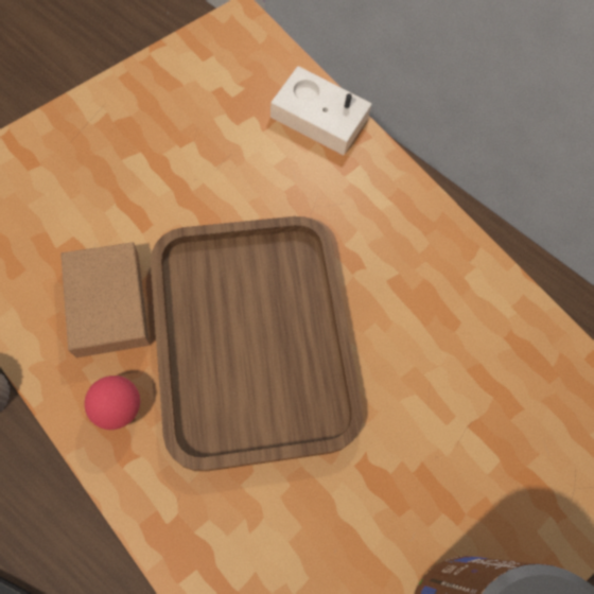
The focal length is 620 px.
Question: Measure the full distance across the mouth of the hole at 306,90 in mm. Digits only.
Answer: 21

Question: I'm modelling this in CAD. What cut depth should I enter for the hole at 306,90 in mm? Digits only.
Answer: 5

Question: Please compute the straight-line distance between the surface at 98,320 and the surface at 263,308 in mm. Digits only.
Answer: 108

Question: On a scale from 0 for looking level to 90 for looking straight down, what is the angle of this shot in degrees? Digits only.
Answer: 69

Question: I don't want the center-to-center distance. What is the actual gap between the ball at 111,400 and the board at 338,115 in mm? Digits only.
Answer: 228

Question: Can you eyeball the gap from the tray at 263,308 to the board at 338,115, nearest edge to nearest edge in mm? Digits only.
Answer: 68

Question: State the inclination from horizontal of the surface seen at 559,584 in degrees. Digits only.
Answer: 0

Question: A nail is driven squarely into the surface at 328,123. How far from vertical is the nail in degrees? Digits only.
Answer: 1

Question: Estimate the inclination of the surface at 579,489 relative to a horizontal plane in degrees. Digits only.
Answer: 0

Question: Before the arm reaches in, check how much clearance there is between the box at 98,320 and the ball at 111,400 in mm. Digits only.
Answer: 21

